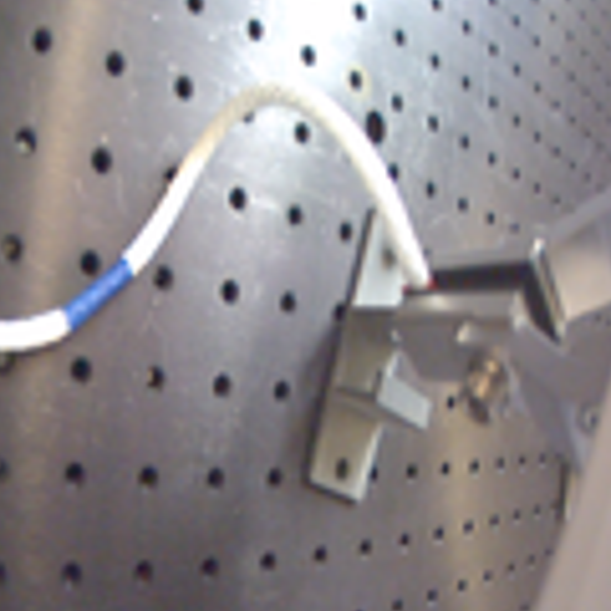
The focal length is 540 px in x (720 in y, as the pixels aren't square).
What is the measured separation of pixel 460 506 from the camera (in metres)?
0.259

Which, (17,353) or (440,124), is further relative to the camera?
(440,124)

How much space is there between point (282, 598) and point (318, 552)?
24 mm

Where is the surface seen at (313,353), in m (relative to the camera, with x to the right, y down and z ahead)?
(0.003, 0.014, 0.203)

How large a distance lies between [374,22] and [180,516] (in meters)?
0.171

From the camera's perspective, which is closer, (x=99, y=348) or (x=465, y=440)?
(x=99, y=348)

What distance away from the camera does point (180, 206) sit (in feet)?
0.543

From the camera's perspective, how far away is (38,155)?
0.472 feet

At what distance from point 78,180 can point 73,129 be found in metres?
0.012

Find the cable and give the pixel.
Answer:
(206, 140)

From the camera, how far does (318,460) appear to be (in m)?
0.200

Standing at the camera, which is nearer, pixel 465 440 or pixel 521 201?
pixel 465 440

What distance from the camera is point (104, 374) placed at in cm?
15.6

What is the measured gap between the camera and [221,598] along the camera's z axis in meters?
0.180

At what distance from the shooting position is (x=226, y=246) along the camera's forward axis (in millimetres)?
181

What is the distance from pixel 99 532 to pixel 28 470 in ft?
0.090

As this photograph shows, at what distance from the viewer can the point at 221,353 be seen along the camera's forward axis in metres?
0.180

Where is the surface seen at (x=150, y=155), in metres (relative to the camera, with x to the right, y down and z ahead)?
(-0.050, -0.036, 0.165)

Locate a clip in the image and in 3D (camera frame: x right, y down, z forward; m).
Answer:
(384, 379), at (0.028, 0.019, 0.186)
